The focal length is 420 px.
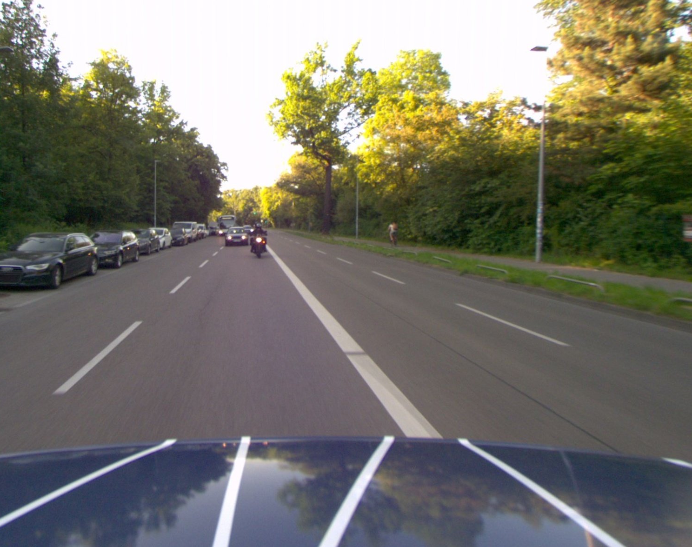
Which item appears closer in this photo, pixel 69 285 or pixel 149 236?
pixel 69 285

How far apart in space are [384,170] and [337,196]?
31.6 m

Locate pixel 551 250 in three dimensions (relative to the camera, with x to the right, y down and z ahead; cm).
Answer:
(843, -115, 2084)

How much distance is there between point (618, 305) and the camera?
1032 cm

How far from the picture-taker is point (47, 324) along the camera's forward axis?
682 centimetres

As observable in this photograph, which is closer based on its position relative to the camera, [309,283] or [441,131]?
[309,283]

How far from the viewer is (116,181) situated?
28.0 m

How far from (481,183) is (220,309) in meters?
18.2

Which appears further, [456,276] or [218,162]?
[218,162]

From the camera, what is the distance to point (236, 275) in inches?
533

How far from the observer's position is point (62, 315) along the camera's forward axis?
7549 mm

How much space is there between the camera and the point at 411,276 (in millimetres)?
15654

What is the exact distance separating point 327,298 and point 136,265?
11259 millimetres

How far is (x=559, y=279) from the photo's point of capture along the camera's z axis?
13.7m

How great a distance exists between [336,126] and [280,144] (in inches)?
502

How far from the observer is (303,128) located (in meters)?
42.9

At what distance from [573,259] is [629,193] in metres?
2.94

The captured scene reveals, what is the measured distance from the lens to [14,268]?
9.03 meters

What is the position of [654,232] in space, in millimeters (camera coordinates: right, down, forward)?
(9545, -1455, 16348)

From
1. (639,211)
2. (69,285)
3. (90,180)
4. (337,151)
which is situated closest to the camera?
(69,285)

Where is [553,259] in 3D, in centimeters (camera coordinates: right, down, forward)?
(807, -72, 1990)

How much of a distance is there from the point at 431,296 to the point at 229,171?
60605 mm

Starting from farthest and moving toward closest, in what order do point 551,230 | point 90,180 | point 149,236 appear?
point 90,180
point 149,236
point 551,230
